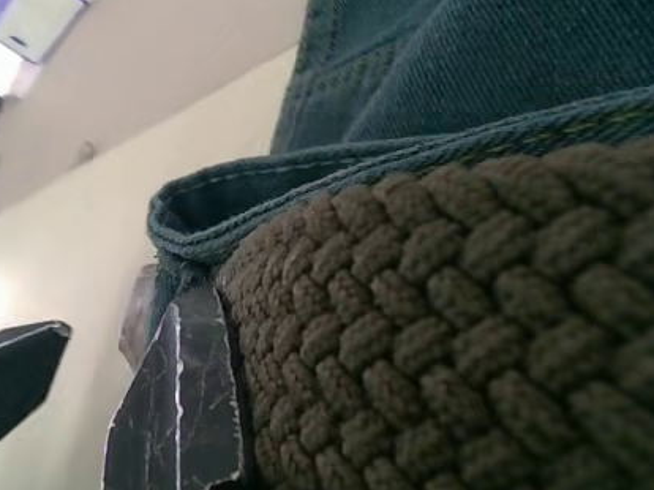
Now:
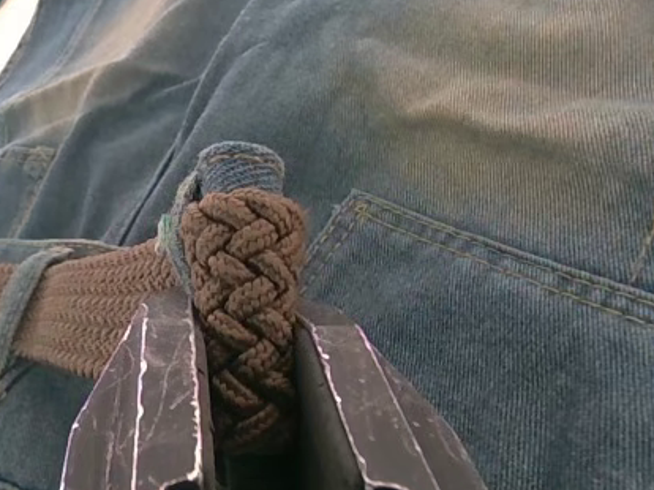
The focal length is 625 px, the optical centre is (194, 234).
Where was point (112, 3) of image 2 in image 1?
out of view
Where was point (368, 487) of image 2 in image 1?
on the gripper
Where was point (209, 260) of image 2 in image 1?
moved
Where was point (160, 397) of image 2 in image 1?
on the gripper
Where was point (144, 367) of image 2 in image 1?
on the gripper
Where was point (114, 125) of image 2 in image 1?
out of view
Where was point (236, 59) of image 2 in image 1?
out of view
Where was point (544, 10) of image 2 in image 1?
out of view
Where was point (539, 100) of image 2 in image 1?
out of view
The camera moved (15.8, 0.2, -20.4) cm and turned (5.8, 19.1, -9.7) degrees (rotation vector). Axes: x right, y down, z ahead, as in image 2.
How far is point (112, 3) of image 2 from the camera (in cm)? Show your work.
Same point in image 1: out of view, so can't triangulate
Depth ≈ 41.3 cm
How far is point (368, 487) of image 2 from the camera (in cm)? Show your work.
Same point in image 1: it moves with the camera, so can't triangulate
Depth ≈ 5.8 cm
